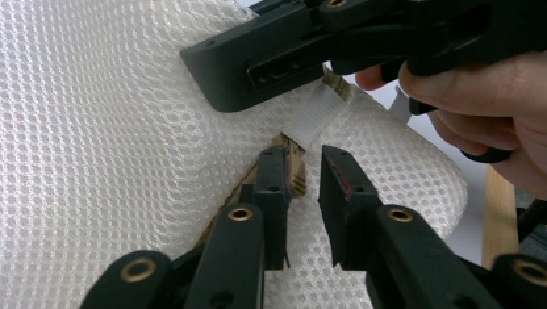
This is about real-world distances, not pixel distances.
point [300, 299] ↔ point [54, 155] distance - 12.9 cm.
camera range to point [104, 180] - 13.3 cm.
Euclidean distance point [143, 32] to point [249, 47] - 5.4 cm.
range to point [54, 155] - 13.1 cm.
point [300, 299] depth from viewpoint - 12.4 cm.
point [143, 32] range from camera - 12.6 cm.
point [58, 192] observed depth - 12.6 cm.
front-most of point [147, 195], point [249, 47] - Point [249, 47].
